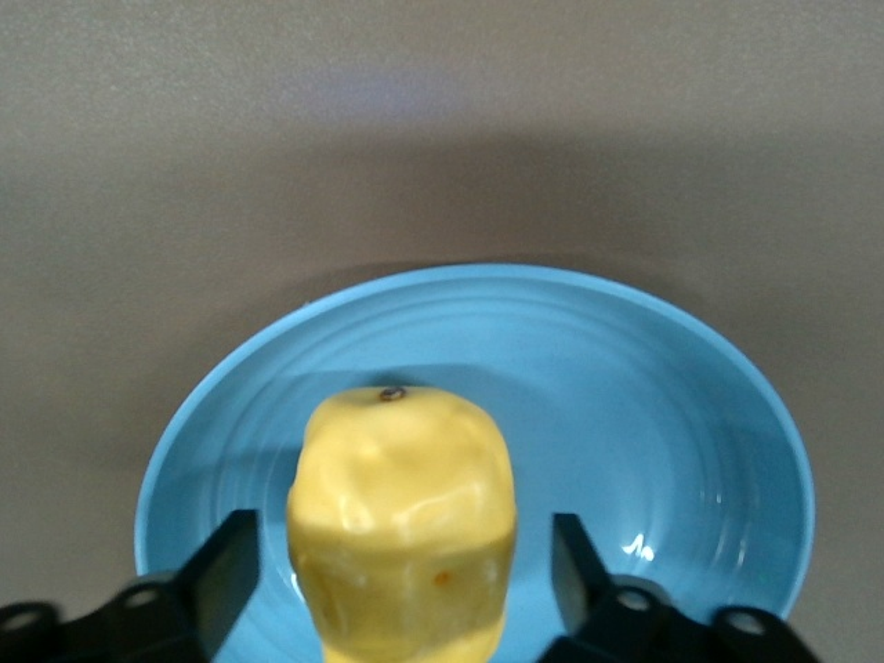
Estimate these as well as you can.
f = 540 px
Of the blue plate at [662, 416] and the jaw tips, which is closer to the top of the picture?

the blue plate at [662, 416]

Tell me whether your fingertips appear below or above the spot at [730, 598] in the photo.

above

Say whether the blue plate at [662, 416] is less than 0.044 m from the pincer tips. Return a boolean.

false

